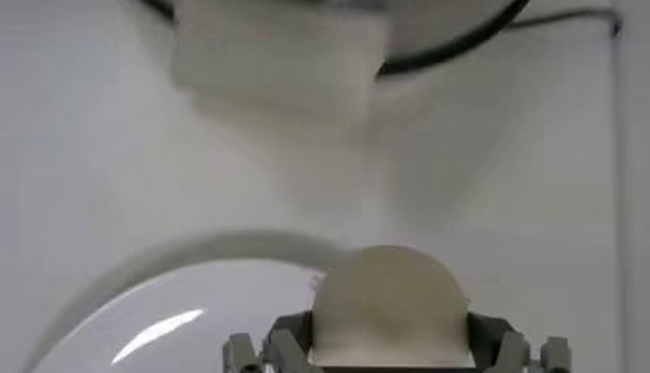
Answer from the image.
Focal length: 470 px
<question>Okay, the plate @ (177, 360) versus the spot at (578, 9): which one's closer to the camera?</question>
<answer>plate @ (177, 360)</answer>
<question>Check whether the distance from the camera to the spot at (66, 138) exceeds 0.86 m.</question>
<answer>No</answer>
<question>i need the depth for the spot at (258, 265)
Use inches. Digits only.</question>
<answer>14.3</answer>
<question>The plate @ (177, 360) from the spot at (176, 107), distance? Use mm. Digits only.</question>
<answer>200</answer>
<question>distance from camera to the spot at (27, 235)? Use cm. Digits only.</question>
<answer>36.4</answer>
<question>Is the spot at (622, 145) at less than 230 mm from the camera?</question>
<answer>No</answer>
